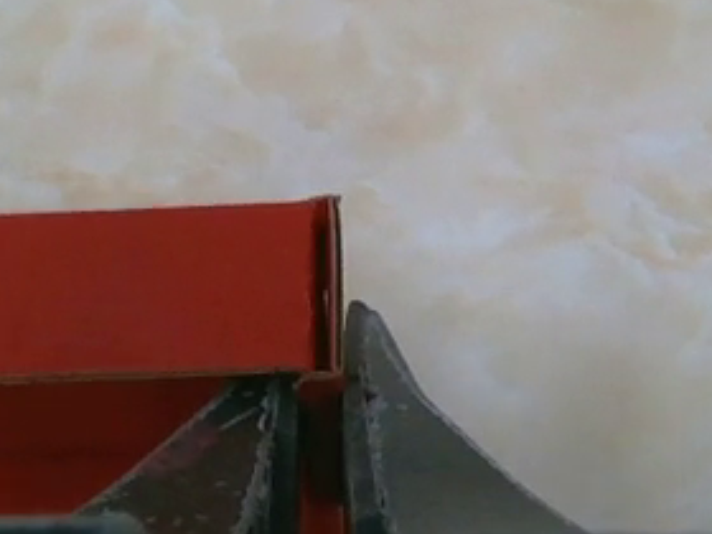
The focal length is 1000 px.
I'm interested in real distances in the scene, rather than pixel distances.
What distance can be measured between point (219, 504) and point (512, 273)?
13.1 centimetres

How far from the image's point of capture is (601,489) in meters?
0.18

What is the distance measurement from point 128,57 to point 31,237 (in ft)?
0.40

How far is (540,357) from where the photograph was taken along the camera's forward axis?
0.20 metres

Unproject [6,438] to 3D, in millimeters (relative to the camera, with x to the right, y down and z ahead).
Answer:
(-62, 30, 180)

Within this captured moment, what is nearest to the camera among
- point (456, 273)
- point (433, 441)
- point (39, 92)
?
point (433, 441)

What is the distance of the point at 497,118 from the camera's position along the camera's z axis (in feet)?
0.72

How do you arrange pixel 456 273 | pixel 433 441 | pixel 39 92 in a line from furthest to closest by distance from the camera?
pixel 39 92
pixel 456 273
pixel 433 441

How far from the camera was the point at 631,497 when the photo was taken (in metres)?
0.18

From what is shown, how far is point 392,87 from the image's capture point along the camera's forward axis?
22.5cm

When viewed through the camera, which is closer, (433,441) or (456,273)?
(433,441)

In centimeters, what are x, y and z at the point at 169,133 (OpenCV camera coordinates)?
(-4.2, -3.0, 22.1)

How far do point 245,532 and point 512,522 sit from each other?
0.02 metres

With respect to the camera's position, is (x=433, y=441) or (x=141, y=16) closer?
(x=433, y=441)

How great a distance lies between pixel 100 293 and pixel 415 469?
45 millimetres

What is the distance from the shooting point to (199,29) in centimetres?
23.4

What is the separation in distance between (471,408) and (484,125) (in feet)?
0.21

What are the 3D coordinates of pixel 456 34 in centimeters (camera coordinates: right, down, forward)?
(2.4, -5.5, 23.2)

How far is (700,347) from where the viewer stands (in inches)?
7.68

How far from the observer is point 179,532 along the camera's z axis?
7.3 centimetres

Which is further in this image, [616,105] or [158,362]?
[616,105]

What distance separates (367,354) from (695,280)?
104 millimetres

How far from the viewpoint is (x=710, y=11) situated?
0.23m
